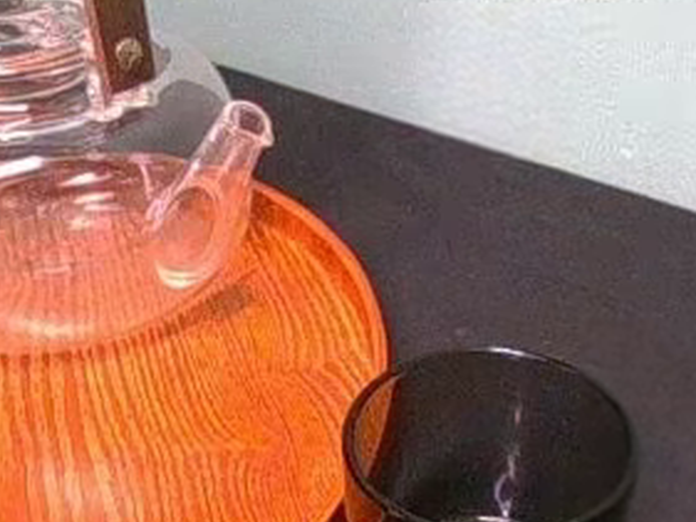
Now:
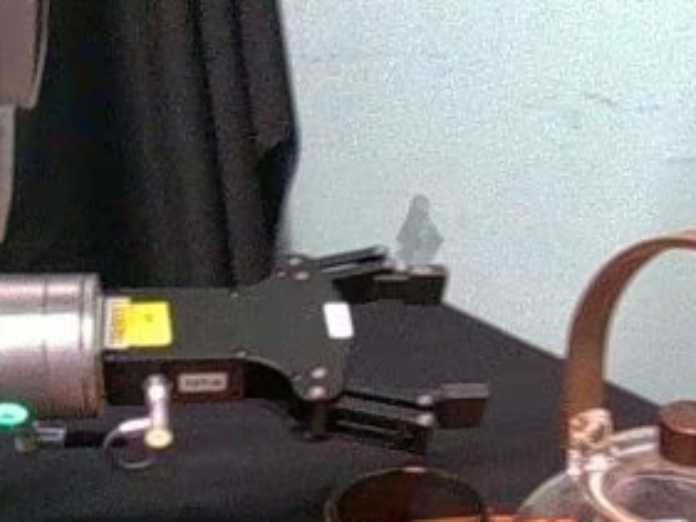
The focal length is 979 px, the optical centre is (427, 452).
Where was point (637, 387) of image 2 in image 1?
hidden
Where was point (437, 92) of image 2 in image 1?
out of view
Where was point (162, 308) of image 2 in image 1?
out of view
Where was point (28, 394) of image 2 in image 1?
out of view
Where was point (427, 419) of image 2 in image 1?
out of view
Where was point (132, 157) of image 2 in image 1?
out of view
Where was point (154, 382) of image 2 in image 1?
out of view
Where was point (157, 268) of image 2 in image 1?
out of view
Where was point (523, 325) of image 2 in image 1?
out of view
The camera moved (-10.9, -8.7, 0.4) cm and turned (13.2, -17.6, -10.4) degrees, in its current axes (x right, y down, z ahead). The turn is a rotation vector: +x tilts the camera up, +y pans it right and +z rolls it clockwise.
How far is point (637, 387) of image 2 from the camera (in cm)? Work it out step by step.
In image 1: hidden, so can't triangulate
Depth ≈ 68.0 cm
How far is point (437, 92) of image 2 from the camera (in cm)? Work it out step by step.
In image 1: out of view, so can't triangulate
Depth ≈ 79.8 cm
